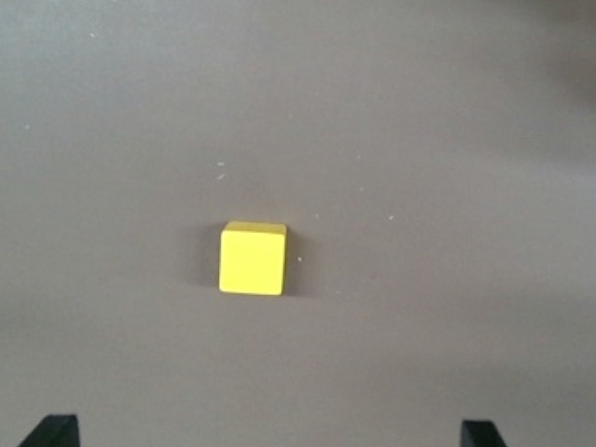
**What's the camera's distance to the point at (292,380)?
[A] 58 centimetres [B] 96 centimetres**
[A]

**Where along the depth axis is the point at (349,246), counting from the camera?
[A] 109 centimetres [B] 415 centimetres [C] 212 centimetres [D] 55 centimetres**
[D]

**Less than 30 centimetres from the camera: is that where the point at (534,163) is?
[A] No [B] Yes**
[A]

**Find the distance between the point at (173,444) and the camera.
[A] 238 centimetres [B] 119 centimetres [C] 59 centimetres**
[C]

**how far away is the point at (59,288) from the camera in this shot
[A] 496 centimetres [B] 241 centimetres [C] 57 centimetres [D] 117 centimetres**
[C]

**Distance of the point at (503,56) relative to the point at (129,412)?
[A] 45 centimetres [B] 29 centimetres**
[A]

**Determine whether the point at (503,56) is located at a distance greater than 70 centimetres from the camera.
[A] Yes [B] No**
[B]

